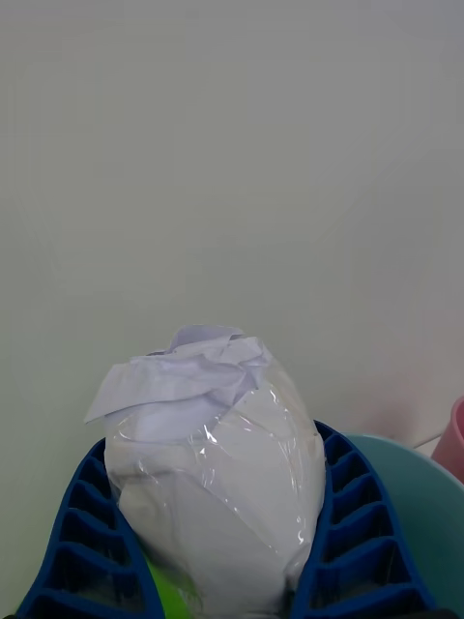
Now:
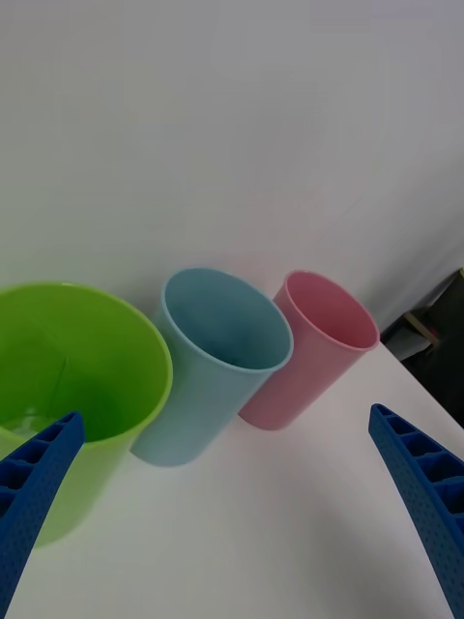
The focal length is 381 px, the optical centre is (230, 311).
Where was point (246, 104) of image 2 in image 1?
[337, 214]
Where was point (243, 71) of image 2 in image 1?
[322, 179]
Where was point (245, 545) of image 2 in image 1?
out of view
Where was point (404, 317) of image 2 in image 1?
out of view
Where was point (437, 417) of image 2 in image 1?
out of view
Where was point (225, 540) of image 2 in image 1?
out of view
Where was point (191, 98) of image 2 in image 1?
[264, 232]
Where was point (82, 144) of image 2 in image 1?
[141, 329]
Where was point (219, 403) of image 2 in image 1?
out of view
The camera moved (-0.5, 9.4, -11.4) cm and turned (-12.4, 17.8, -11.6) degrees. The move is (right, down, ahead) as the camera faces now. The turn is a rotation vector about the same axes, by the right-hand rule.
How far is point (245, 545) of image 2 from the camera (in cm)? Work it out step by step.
Match in image 1: out of view, so can't triangulate
Depth by eye ≈ 47.9 cm
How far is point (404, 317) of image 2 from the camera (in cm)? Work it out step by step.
Match in image 1: out of view, so can't triangulate
Depth by eye ≈ 158.9 cm
